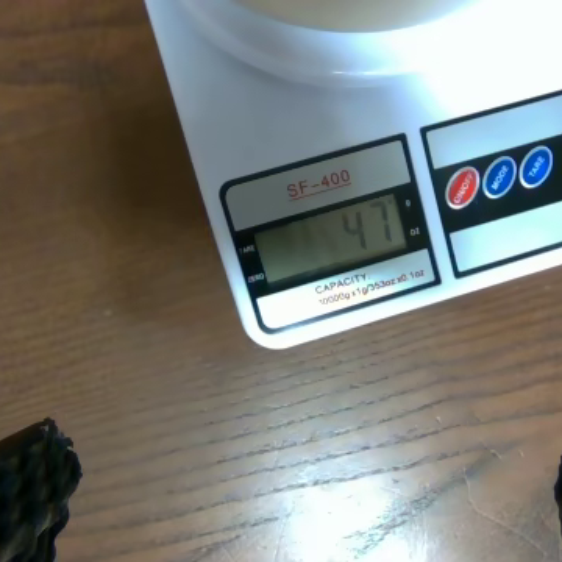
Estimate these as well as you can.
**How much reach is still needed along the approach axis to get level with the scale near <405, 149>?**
10.8 centimeters.

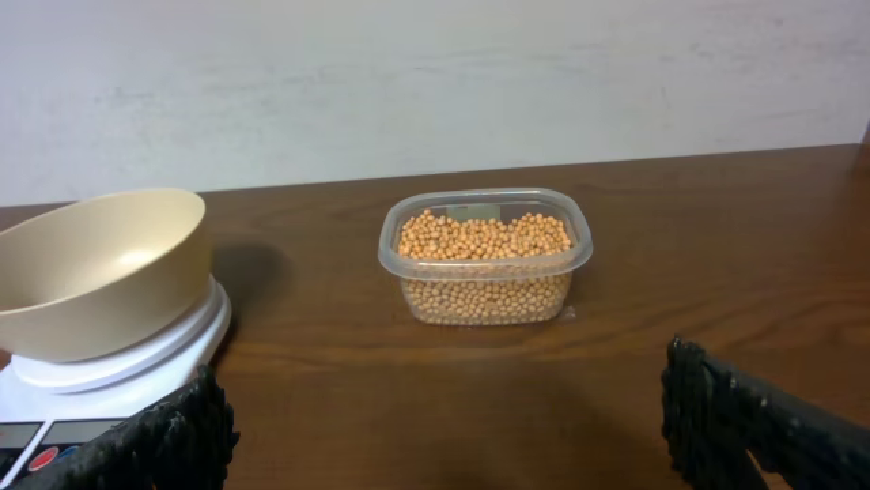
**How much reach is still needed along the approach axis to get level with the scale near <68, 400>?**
14.9 centimeters.

